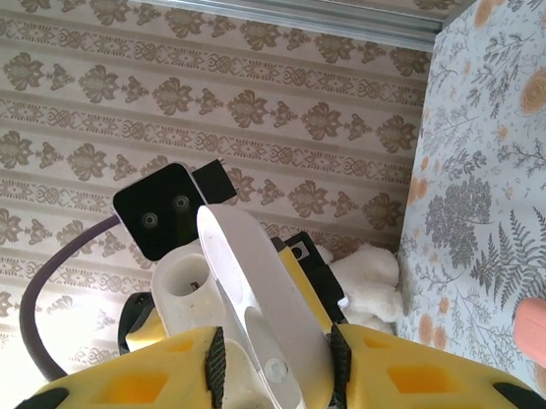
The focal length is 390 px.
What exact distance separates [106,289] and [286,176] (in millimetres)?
390

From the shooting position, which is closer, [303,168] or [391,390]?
[391,390]

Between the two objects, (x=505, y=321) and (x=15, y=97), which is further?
(x=15, y=97)

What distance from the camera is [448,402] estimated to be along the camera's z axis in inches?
2.31

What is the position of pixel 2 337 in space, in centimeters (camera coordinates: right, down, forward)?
(-50.0, 24.6, 70.8)

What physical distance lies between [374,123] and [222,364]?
25.73 inches

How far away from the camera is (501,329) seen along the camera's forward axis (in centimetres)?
34.6

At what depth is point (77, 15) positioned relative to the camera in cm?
67.1

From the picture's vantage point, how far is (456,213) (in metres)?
0.46

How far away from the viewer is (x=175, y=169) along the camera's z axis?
197 mm

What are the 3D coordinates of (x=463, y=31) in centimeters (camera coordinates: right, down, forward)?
(25.9, -23.4, 51.1)

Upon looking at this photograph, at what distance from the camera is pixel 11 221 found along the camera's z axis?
69.5 cm

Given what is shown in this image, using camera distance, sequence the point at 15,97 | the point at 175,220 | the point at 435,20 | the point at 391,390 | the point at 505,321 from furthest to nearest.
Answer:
the point at 15,97
the point at 435,20
the point at 505,321
the point at 175,220
the point at 391,390

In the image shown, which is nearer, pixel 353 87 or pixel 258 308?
pixel 258 308

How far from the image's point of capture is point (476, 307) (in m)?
0.39

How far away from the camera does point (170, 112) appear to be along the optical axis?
26.97 inches

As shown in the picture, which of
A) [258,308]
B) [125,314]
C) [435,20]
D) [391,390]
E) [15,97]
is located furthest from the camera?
[15,97]

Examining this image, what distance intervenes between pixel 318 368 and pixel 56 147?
0.74m

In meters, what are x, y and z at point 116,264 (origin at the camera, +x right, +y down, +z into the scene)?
(-0.286, 0.111, 0.704)

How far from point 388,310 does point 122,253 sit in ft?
1.54

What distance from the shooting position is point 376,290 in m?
0.56

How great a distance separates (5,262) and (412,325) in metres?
0.71

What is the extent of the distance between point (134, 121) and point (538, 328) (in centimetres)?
64.8
